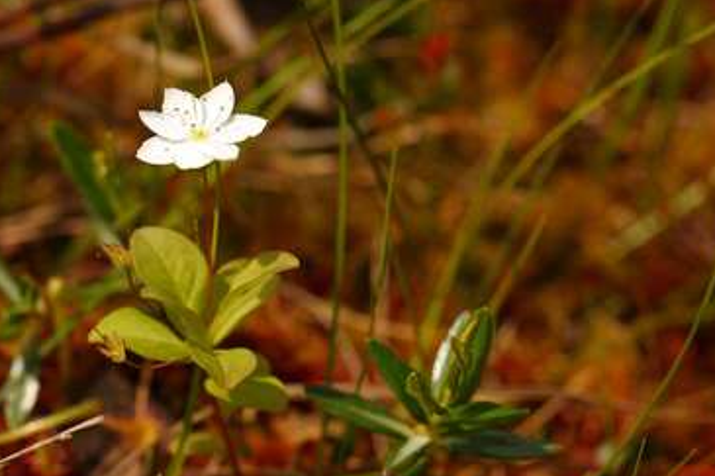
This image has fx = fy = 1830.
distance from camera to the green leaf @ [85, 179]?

244 mm

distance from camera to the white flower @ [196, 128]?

201 mm

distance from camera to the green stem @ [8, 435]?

226 mm

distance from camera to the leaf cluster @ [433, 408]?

213 mm

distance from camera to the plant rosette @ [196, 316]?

205 mm

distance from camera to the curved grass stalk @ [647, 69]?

240 mm

